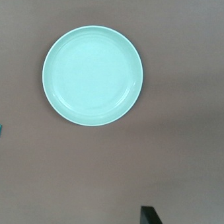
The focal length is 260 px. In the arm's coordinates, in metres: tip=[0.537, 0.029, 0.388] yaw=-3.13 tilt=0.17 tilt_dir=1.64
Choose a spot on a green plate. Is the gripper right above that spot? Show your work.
Green plate: pixel (93, 75)
Spot straight below the gripper: (74, 95)
Gap right in the picture ≈ 0.038 m
Gap up in the picture ≈ 0.042 m
Picture right, in the arm's axes = (cos(yaw), sin(yaw)) = (cos(-3.13), sin(-3.13)) = (-1.000, -0.012)
Picture up, in the arm's axes = (-sin(yaw), cos(yaw)) = (0.012, -1.000)
Move = gap right · picture right + gap up · picture up = 0.038 · (-1.000, -0.012) + 0.042 · (0.012, -1.000) = (-0.037, -0.042) m
Goal = tip + move = (0.537, 0.029) + (-0.037, -0.042) = (0.500, -0.013) m
Distance to move = √((-0.037)² + (-0.042)²) = 0.056 m
Lined up (within 0.02 m)? 0.056 ≥ 0.02, so no
